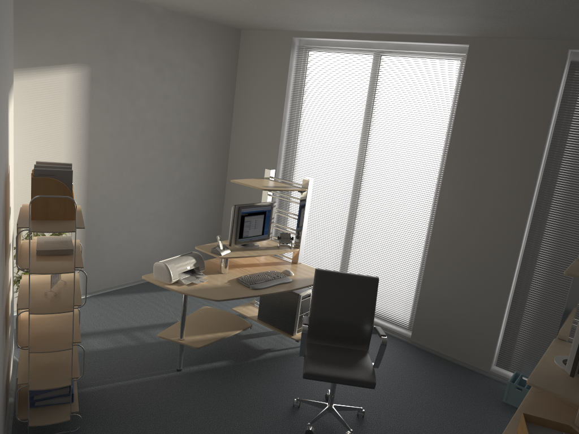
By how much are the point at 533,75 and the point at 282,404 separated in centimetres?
336

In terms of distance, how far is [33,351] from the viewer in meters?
2.97

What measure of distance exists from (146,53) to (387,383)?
12.9 feet

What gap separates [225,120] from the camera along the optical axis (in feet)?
20.4

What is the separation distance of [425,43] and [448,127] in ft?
2.72

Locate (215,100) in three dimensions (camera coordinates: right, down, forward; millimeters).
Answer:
(-885, -1393, 6012)

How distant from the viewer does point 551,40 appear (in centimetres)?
407

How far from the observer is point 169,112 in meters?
5.52

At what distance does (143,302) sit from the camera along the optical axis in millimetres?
5268

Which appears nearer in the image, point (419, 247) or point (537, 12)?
point (537, 12)

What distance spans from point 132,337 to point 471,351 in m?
3.16

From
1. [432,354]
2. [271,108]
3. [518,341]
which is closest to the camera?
[518,341]

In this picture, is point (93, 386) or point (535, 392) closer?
point (535, 392)

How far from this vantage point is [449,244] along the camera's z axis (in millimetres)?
4773

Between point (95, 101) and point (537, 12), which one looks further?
point (95, 101)

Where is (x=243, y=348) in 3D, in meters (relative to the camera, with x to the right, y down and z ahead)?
(-0.42, 1.21, 4.60)

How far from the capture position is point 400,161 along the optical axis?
518 cm

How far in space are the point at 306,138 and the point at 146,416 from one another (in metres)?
3.41

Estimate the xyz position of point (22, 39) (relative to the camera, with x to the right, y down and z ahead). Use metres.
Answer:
(-2.22, -1.48, 4.17)

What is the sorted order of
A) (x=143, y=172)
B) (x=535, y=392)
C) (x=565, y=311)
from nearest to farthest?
(x=535, y=392) < (x=565, y=311) < (x=143, y=172)

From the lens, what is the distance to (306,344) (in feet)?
12.4

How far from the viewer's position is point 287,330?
4687 millimetres

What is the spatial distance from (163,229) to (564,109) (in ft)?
13.9
